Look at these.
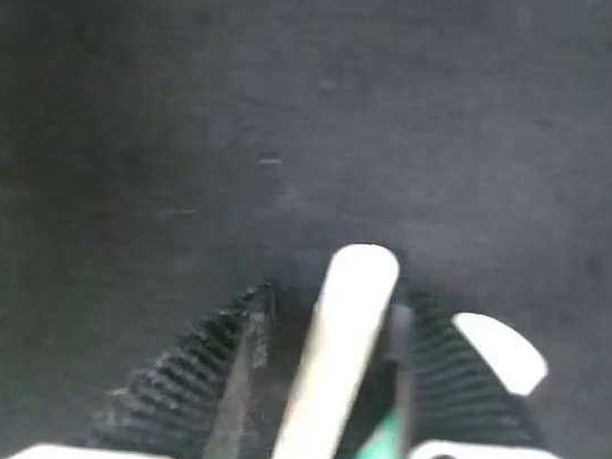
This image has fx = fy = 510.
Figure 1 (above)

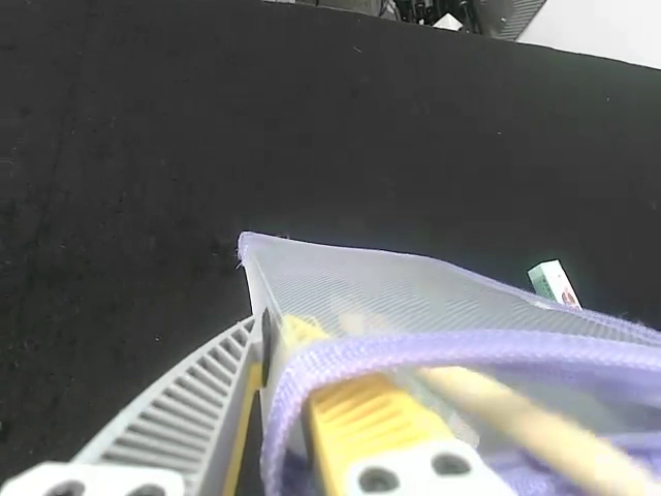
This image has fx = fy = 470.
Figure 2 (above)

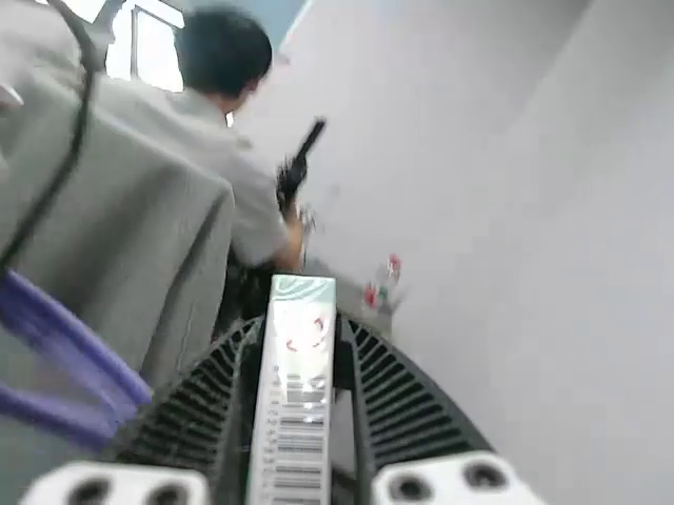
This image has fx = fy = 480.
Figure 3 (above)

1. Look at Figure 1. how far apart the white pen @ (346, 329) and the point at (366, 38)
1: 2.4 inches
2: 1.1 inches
1: 2.4 inches
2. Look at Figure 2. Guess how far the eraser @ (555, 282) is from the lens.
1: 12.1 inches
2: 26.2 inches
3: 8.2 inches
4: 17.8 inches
1: 12.1 inches
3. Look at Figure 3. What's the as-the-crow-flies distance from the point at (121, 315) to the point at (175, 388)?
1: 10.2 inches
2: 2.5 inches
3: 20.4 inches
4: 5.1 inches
3: 20.4 inches
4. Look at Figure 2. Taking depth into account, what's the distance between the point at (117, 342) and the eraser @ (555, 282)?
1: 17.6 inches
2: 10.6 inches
2: 10.6 inches
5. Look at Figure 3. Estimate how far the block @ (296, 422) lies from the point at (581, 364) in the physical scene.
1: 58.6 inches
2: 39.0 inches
2: 39.0 inches
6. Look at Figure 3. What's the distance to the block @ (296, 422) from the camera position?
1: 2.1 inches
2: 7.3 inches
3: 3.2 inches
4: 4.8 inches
4: 4.8 inches
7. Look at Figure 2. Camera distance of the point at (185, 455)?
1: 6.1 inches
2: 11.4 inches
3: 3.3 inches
3: 3.3 inches
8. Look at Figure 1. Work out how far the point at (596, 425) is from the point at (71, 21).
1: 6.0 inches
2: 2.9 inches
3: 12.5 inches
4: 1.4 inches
1: 6.0 inches
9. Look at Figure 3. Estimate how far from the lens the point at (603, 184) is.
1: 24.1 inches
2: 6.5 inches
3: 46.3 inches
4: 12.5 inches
3: 46.3 inches
